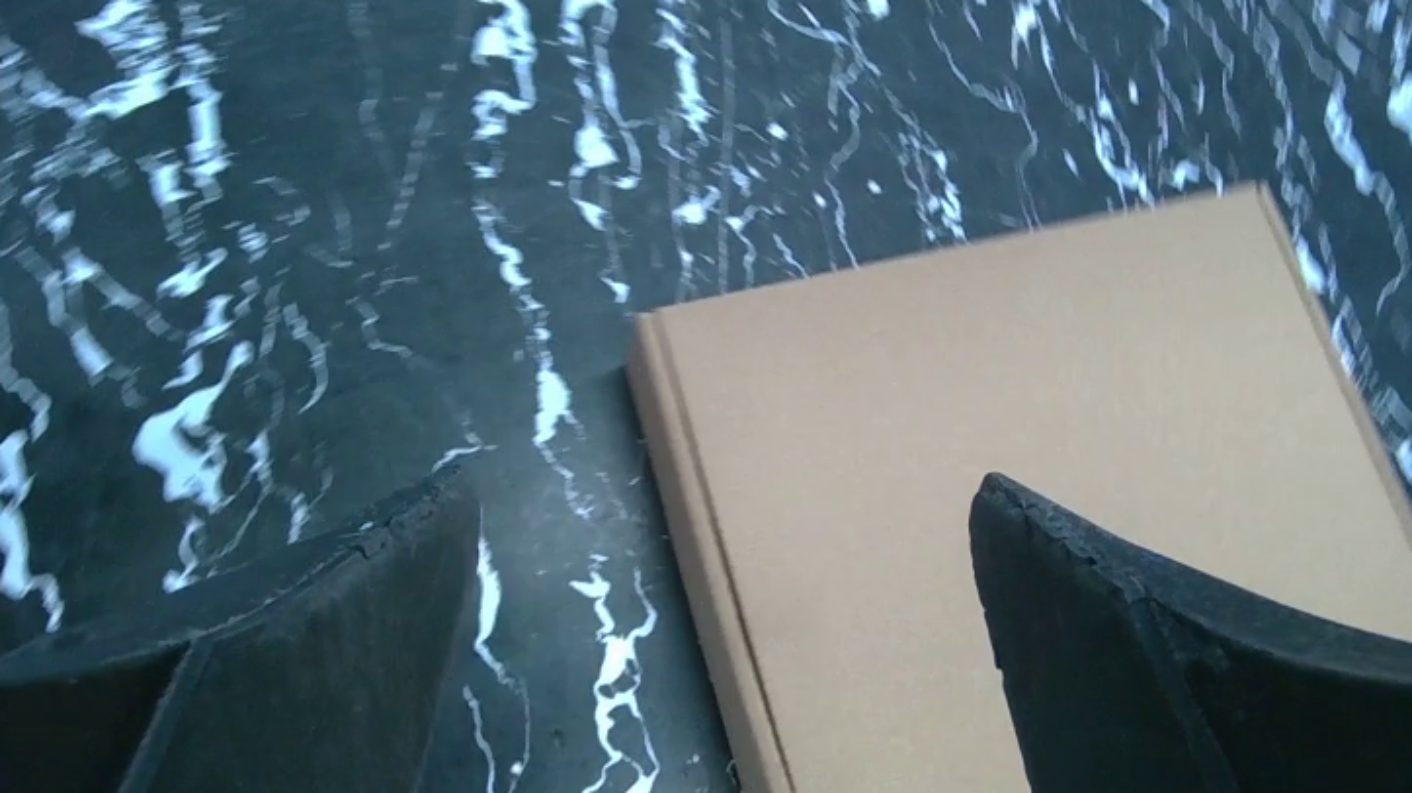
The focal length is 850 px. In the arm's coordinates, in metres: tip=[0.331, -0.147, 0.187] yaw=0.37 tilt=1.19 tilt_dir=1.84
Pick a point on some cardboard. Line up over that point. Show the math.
Cardboard: at (1098, 358)
Spot straight below the gripper: (618, 572)
Gap right in the image ≈ 0.160 m
Gap up in the image ≈ 0.072 m
Image right, in the arm's axes = (cos(yaw), sin(yaw)) = (cos(0.37), sin(0.37)) = (0.932, 0.362)
Image up, in the arm's axes = (-sin(yaw), cos(yaw)) = (-0.362, 0.932)
Move = gap right × image right + gap up × image up = 0.160 × (0.932, 0.362) + 0.072 × (-0.362, 0.932) = (0.123, 0.125) m
New position = tip + move = (0.331, -0.147) + (0.123, 0.125) = (0.454, -0.022) m
Distance to move = √(0.123² + 0.125²) = 0.175 m
Lined up before moving (within 0.02 m)? 0.175 ≥ 0.02, so no
